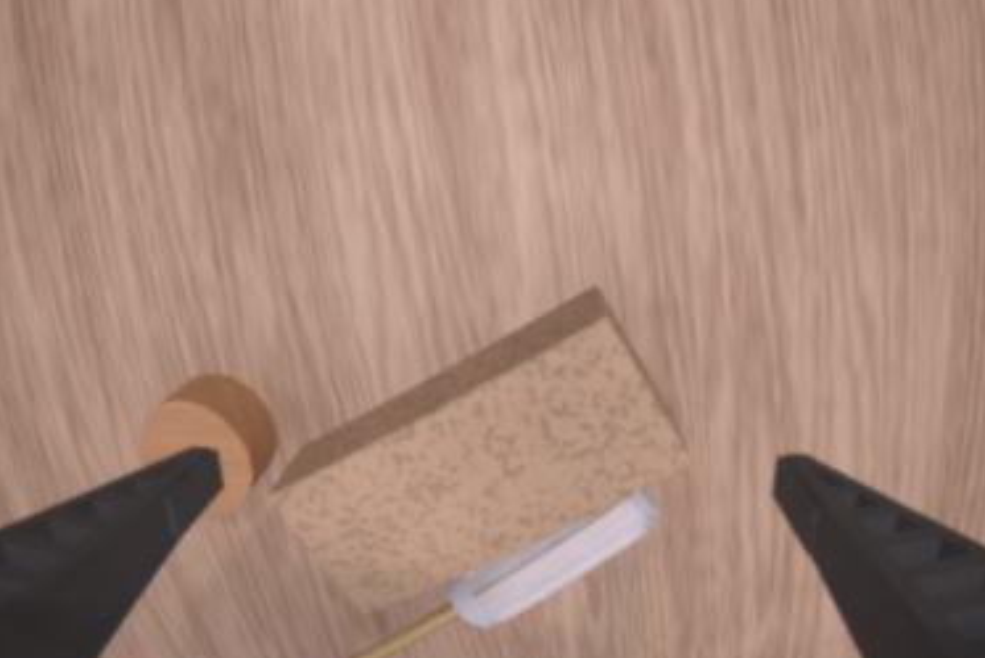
(1) fingertips to the cylinder under 40 mm? True or false?
Solution: false
(2) Current distance from fingertips to the box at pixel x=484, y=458?
Solution: The fingertips are 50 mm from the box.
(3) Does the spot at pixel x=220, y=617 sit on the left-hand side of the gripper in this picture? True or false?
Solution: true
(4) How far must I translate sideways so my jaws align with the spot at pixel x=822, y=146?
Solution: 90 mm right, roughly.
